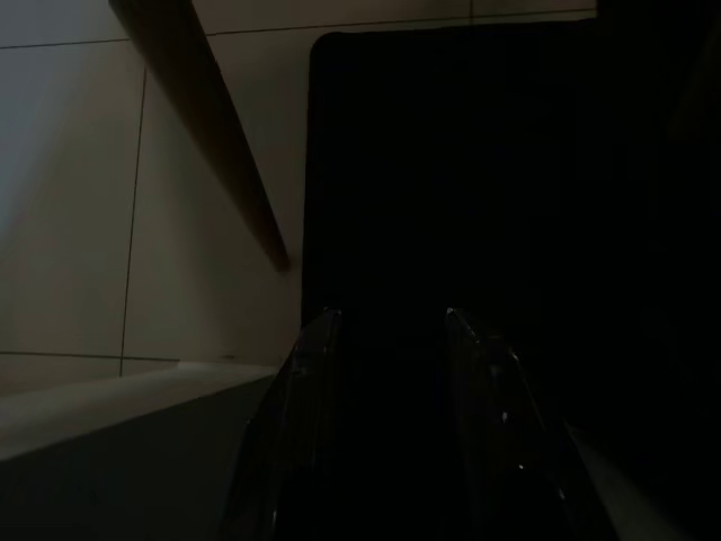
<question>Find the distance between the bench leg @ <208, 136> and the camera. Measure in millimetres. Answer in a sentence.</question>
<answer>Measured from the camera, the bench leg @ <208, 136> is 396 mm away.</answer>
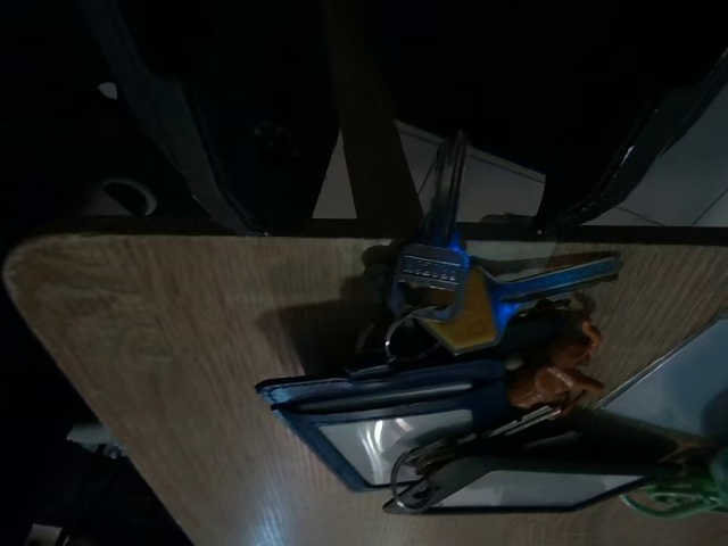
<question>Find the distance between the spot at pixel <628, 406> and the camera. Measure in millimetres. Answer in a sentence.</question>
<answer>Measured from the camera, the spot at pixel <628, 406> is 169 mm away.</answer>
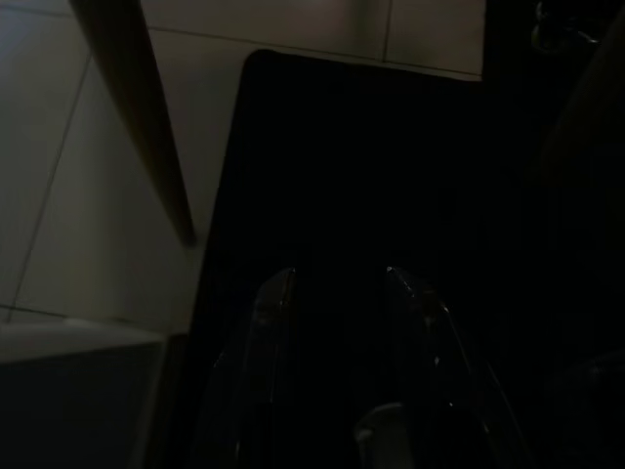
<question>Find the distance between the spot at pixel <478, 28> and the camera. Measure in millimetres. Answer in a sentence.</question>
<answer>Measured from the camera, the spot at pixel <478, 28> is 791 mm away.</answer>
